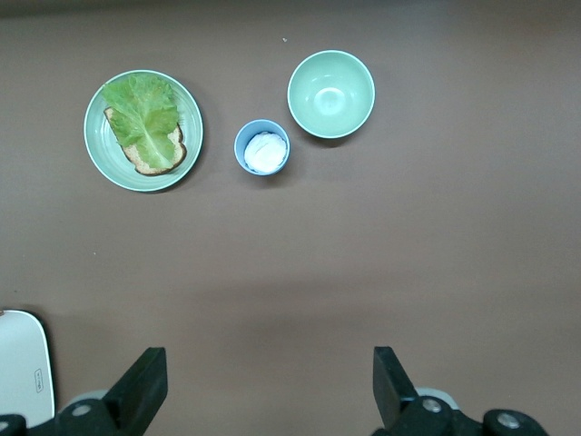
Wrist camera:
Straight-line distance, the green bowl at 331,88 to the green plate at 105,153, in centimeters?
39.5 cm
